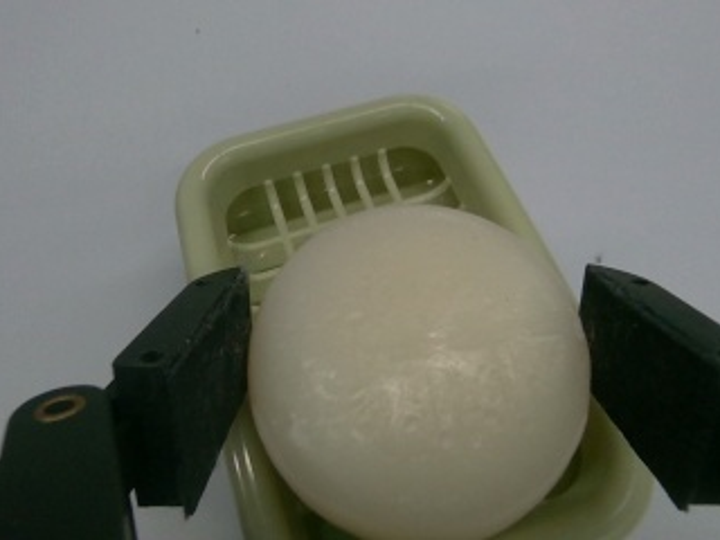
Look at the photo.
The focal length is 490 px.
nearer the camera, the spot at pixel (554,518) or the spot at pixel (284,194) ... the spot at pixel (554,518)
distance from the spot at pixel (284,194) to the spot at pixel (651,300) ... 9.9 centimetres
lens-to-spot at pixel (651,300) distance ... 7.9 centimetres
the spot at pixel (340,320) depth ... 7.9 centimetres
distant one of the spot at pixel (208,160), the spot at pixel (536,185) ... the spot at pixel (536,185)
